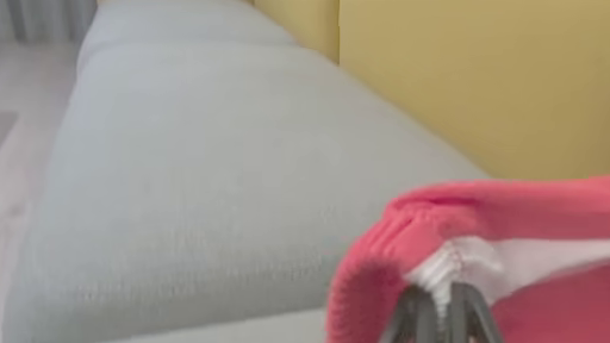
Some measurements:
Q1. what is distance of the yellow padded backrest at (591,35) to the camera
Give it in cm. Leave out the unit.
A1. 63.6

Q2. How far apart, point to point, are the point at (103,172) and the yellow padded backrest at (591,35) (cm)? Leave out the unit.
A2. 58.0

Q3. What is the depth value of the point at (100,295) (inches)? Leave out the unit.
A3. 21.0

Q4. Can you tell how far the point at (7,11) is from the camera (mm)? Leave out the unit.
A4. 3494

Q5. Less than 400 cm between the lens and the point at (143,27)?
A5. yes

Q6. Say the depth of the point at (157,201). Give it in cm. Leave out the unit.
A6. 63.9

